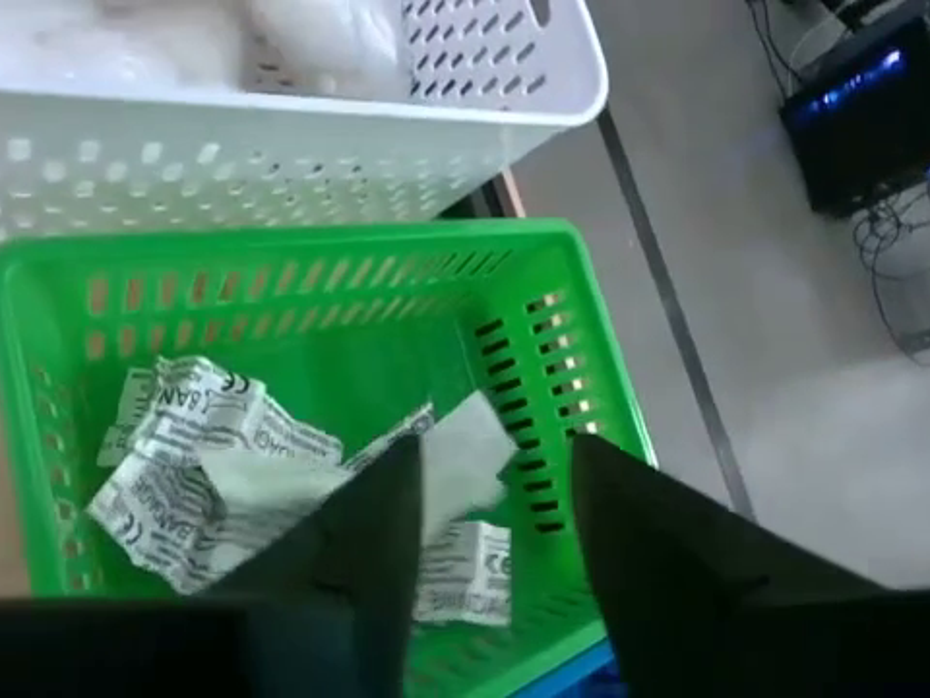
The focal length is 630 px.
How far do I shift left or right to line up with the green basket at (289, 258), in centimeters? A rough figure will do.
Left: 5 cm.
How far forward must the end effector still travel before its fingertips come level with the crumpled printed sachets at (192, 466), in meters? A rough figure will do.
0.04 m.
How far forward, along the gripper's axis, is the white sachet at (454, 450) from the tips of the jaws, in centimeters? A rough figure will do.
6 cm.
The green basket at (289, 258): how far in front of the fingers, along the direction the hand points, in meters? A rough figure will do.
0.05 m.
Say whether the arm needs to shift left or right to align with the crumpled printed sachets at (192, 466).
Left.
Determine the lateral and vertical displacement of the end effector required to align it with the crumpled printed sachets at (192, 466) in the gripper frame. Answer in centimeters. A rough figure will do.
Left: 7 cm, down: 3 cm.
